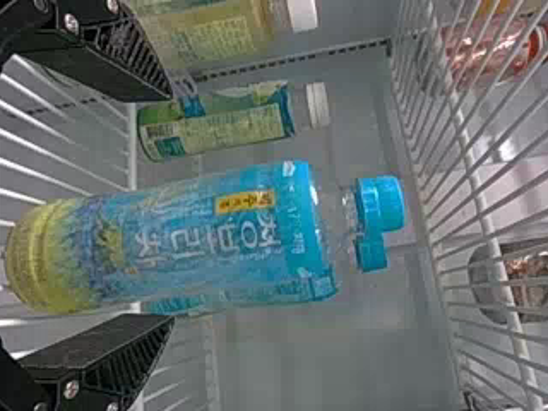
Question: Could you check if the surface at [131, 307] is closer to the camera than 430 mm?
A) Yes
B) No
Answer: A)

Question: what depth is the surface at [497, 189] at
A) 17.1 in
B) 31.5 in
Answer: A)

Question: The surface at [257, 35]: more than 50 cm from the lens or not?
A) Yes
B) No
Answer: B)

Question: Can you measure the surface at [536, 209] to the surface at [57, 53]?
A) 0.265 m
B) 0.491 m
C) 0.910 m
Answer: B)

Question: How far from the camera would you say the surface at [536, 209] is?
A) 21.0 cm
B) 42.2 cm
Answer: B)

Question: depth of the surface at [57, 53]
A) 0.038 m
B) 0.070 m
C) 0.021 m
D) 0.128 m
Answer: D)

